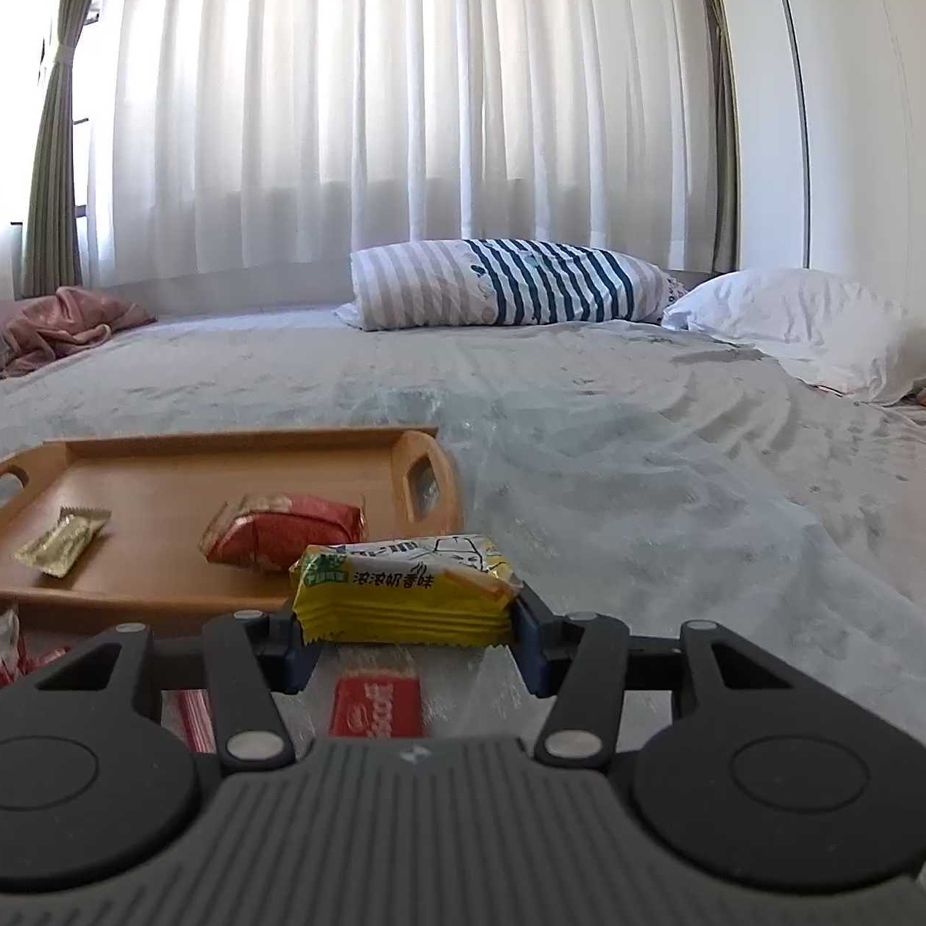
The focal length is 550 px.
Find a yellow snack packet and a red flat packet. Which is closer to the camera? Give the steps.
Yellow snack packet: at (409, 583), depth ≈ 12.1 cm
Red flat packet: at (376, 705), depth ≈ 19.9 cm
Comparison: 12.1 < 19.9
Closer: yellow snack packet
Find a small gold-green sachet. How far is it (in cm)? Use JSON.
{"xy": [61, 540], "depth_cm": 28.7}
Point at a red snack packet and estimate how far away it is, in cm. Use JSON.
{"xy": [283, 537], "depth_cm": 27.0}
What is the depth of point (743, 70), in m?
1.162
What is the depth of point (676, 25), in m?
1.324
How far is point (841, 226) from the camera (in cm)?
94.7
